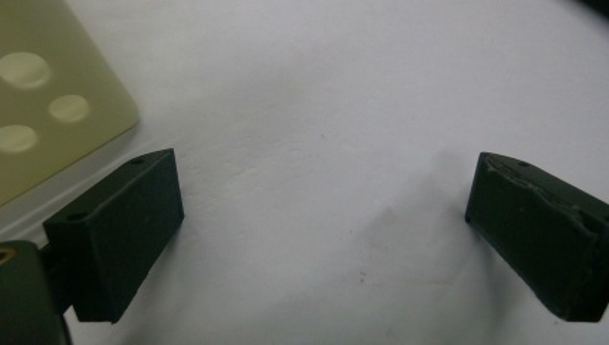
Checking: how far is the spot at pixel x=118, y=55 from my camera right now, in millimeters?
Approximately 124 mm.
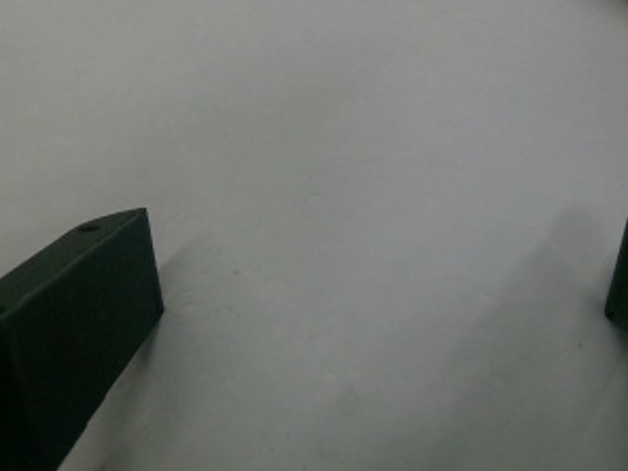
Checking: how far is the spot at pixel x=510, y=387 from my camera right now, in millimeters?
Approximately 86 mm.
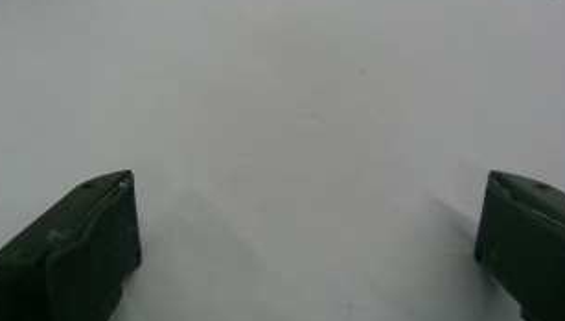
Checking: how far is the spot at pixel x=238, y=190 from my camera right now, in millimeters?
Approximately 109 mm.
